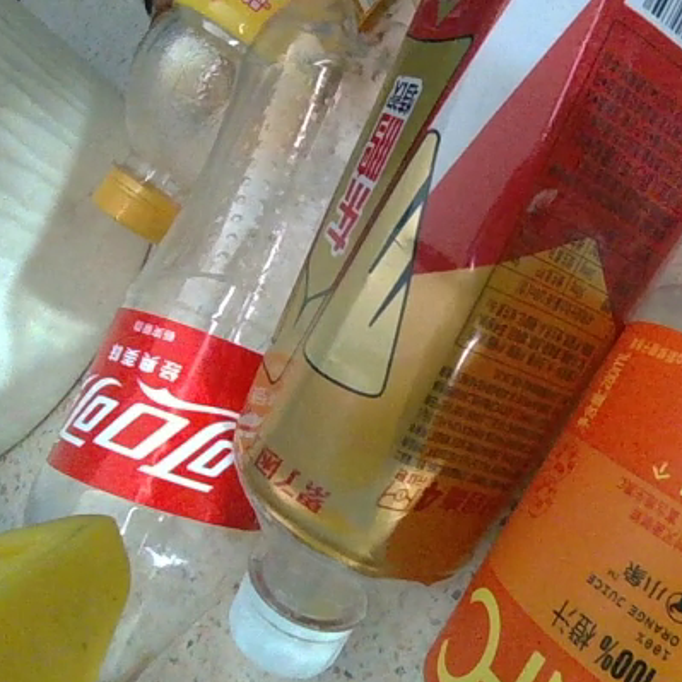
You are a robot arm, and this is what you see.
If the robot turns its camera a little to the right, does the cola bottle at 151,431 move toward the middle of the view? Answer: no
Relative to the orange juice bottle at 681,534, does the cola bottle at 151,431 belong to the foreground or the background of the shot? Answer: the background
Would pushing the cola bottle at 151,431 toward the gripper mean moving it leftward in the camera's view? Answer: no
